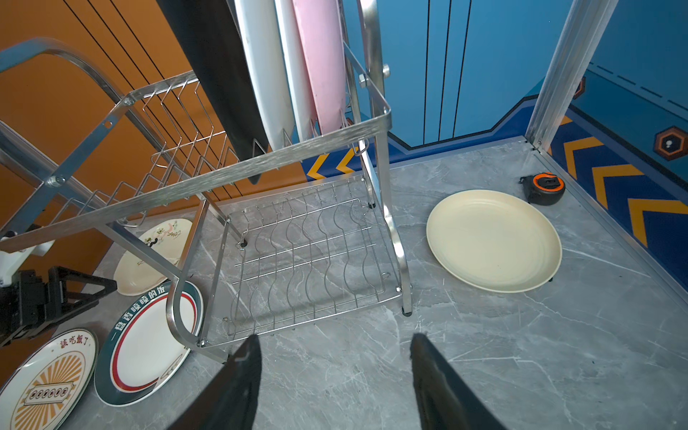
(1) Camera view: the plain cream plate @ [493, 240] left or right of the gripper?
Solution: right
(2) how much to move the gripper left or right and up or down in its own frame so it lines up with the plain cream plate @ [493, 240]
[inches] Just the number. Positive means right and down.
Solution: 11.2, 6.0
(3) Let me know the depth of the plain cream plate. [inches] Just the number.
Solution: 16.9
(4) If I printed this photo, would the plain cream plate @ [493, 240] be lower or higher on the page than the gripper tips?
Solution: higher
